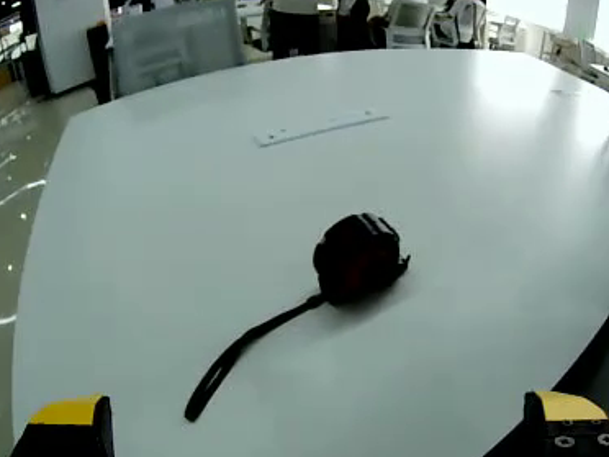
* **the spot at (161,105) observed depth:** 82.2 cm.
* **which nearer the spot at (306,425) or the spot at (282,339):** The spot at (306,425).
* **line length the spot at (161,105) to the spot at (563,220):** 92.8 cm.
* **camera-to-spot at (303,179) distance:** 52.7 cm.
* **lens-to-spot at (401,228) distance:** 43.5 cm.
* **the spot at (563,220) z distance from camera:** 43.8 cm.
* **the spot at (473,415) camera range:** 24.9 cm.
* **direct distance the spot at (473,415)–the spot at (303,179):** 39.6 cm.
